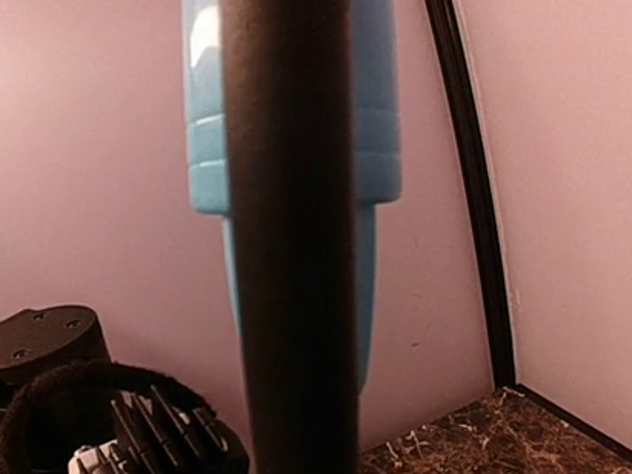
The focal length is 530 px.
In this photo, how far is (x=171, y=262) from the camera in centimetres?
67.9

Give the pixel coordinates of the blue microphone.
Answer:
(368, 102)

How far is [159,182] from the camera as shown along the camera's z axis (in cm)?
66.1

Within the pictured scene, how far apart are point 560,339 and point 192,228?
543 mm

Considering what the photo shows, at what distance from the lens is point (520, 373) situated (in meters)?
0.83

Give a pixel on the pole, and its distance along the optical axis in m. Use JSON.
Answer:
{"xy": [300, 303], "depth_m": 0.051}

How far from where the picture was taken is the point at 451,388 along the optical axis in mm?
841

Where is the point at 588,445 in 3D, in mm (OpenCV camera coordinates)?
(367, 276, 606)

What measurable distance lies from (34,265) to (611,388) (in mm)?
782

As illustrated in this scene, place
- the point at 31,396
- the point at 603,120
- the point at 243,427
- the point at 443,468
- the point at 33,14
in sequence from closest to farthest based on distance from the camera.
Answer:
the point at 31,396 < the point at 603,120 < the point at 33,14 < the point at 443,468 < the point at 243,427

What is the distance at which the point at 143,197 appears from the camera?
65.7 centimetres

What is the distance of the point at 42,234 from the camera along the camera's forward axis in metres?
0.62

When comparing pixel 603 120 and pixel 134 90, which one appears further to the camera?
pixel 134 90

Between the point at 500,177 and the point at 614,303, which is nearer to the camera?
the point at 614,303

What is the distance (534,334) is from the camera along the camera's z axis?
76.5 cm

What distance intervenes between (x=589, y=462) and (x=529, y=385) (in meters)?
0.24

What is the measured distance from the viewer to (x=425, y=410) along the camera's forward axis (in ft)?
2.72

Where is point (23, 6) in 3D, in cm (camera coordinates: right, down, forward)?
(-37.6, -30.2, 56.8)

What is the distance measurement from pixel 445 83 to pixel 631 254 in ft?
1.25
